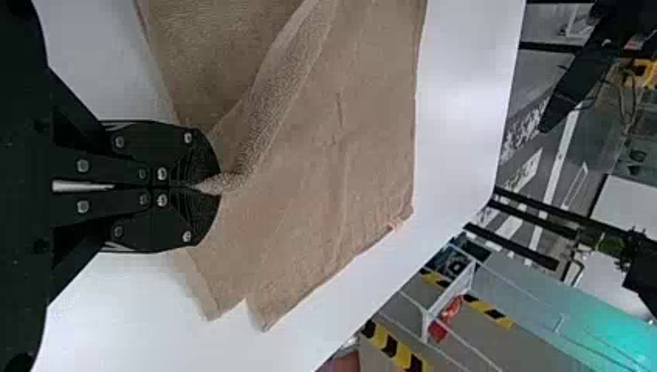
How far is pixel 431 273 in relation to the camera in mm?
2561

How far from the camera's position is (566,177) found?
595.0 cm

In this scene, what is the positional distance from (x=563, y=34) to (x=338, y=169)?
3.781 meters

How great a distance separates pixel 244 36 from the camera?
0.291 meters

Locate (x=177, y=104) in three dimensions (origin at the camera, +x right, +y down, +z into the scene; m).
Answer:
(-0.128, -0.065, 0.274)

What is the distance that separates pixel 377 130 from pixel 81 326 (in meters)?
0.383

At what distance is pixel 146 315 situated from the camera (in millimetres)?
323

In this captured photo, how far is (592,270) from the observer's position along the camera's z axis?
27.476 ft

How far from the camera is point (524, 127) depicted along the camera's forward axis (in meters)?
3.476

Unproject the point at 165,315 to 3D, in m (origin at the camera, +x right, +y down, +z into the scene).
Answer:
(-0.170, 0.132, 0.337)

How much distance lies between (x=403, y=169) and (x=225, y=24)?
1.166 ft

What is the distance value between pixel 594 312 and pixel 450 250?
0.992m

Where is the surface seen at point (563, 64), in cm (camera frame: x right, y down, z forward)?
(249.9, -130.8, 362.6)

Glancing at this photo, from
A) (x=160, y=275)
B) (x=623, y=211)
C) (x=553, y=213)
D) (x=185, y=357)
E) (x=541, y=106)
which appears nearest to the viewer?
(x=160, y=275)

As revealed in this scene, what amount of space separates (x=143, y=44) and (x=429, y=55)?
0.385 m

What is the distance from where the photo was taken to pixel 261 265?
1.303ft

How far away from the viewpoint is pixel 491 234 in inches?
85.68

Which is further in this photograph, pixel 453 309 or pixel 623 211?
pixel 623 211

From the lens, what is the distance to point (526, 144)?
3727 millimetres

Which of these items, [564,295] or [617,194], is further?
[617,194]

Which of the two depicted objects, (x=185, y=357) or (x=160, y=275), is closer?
(x=160, y=275)

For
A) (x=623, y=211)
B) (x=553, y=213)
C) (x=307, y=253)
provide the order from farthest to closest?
(x=623, y=211) > (x=553, y=213) > (x=307, y=253)

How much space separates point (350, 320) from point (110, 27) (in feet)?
1.781
